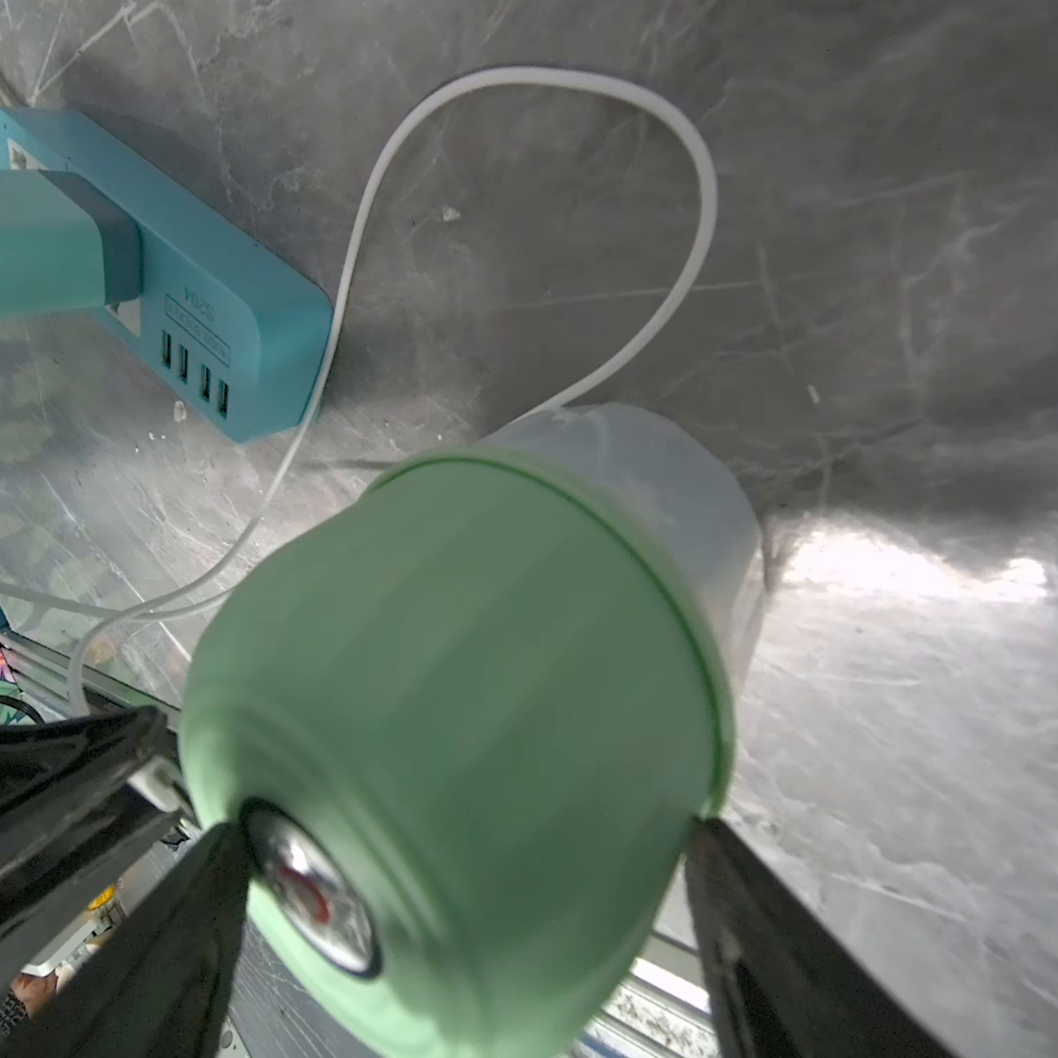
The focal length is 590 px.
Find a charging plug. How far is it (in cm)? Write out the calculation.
Pixel: (52, 248)
Opposite edges: (26, 170), (32, 312)
Size in the image = sqrt((32 - 26)^2 + (312 - 170)^2) = 142 px
Real size ≈ 4.2 cm
Distance from the camera = focal length * real size / size in the image = 590 * 4.2 / 142 = 17.5 cm
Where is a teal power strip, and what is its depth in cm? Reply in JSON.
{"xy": [228, 321], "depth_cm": 18.0}
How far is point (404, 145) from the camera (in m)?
0.15
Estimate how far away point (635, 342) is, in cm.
13.8
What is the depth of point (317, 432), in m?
0.21
